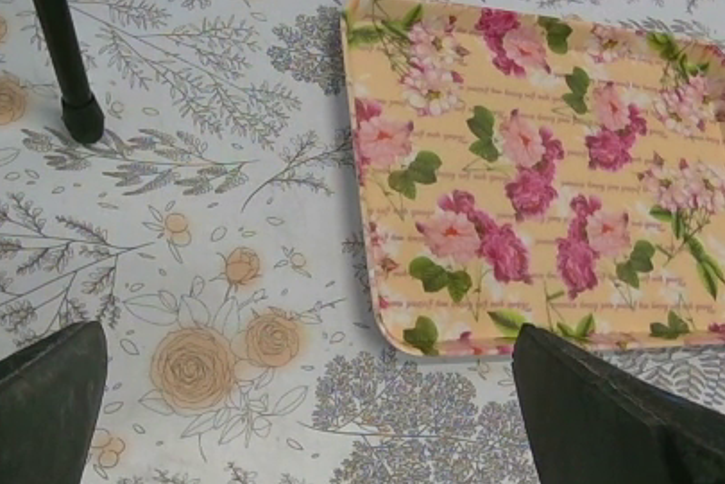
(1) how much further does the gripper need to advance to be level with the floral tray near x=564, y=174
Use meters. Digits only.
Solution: 0.231
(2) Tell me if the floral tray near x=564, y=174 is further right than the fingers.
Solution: yep
